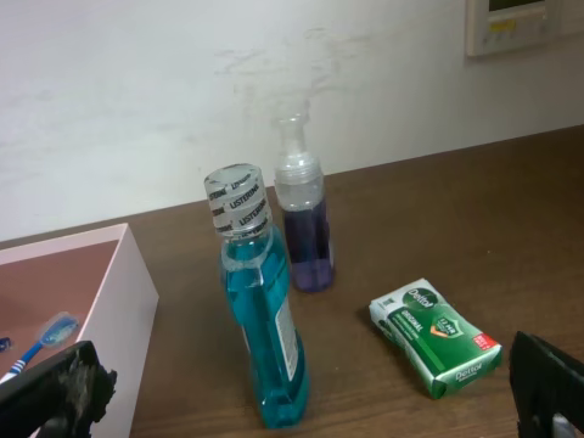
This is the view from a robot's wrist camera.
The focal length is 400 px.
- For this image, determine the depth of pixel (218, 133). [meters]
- 0.58 m
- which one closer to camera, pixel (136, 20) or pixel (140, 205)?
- pixel (136, 20)
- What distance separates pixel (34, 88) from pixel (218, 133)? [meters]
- 0.25 m
